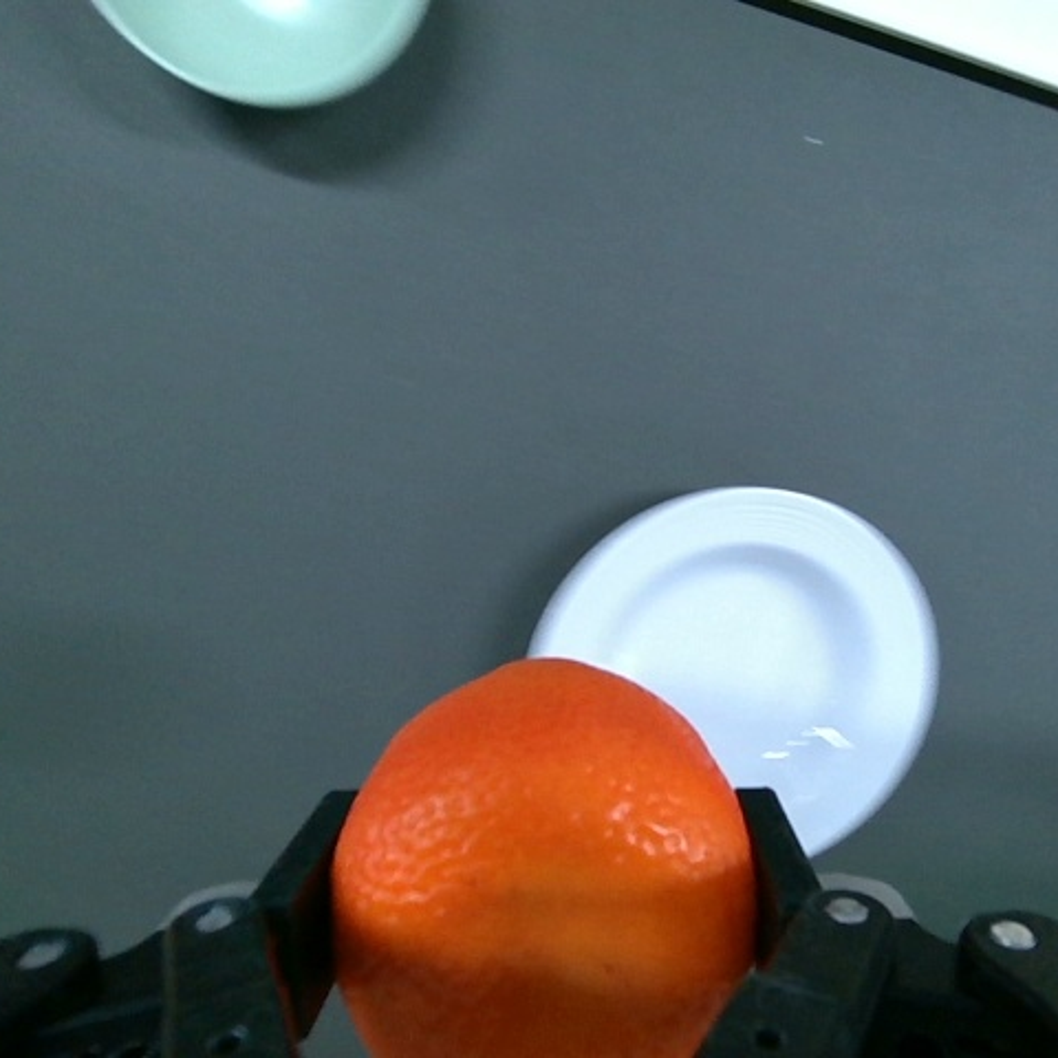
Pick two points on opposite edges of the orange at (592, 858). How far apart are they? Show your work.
Actual span ~ 6.3 cm
Opposite edges: (336, 858), (752, 858)
Span in pixels = 752 - 336 = 416 px
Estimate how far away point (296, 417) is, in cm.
41.2
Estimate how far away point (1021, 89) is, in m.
0.44
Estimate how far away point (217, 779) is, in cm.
44.3
